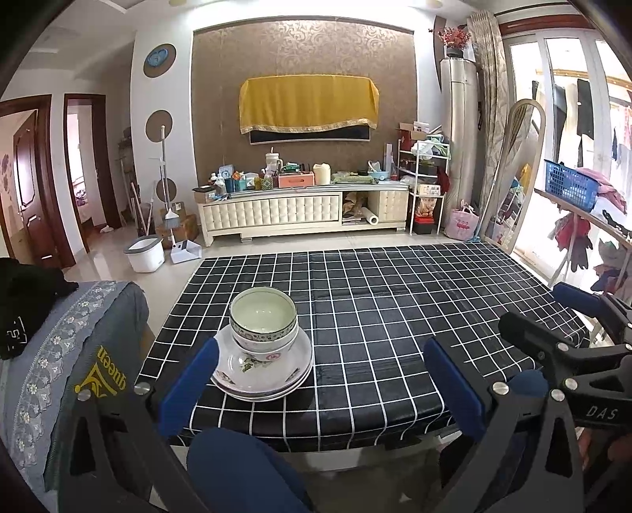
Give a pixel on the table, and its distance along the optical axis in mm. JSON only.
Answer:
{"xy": [395, 308], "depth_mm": 536}

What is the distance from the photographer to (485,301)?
0.530 m

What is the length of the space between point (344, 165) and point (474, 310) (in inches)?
72.31

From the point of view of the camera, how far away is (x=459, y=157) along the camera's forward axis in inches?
67.23

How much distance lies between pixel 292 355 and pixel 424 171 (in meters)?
1.853

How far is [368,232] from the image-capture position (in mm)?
2037

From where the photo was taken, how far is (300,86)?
1581mm

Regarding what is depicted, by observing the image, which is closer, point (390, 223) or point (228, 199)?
point (228, 199)

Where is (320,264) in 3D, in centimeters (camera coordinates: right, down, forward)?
(0.4, 0.0, 72.2)

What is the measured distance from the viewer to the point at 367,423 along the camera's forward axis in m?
0.297

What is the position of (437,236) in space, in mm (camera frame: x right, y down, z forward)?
(1039, -241, 1954)

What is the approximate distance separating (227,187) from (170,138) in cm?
84.0

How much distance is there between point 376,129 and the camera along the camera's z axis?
1.893 m

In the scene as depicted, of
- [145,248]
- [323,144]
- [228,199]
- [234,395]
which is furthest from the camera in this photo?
[323,144]

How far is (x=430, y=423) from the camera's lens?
1.026 ft

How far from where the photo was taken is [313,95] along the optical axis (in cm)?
163.2

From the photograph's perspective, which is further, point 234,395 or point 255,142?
point 255,142

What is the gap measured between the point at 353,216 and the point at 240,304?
1.796 metres
